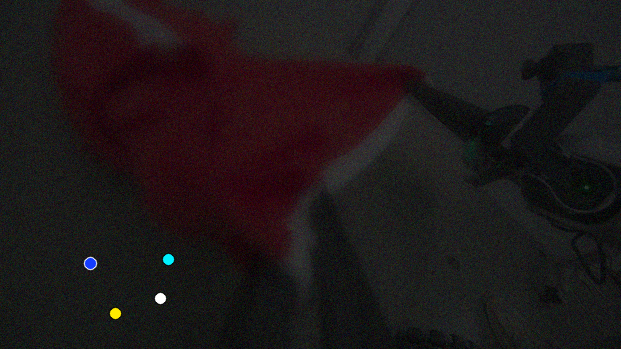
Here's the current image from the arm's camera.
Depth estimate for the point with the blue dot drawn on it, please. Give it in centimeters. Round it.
10 centimeters
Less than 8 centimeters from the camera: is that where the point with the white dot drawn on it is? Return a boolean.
false
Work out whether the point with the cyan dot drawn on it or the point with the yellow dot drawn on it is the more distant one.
the point with the cyan dot drawn on it
